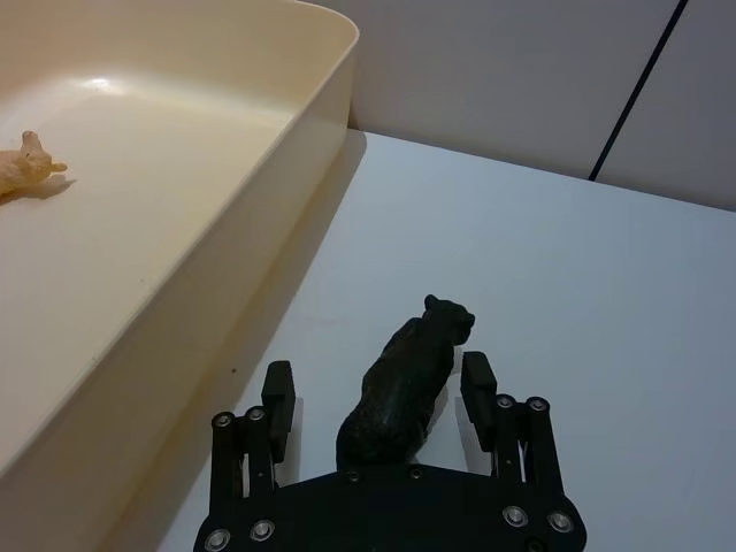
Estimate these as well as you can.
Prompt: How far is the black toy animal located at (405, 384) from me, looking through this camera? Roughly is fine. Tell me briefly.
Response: Looks like 153 mm.

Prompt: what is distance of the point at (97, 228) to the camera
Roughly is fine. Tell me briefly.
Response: The point at (97, 228) sits about 260 mm away.

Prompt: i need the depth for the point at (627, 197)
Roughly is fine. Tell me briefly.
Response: I'd say 329 mm.

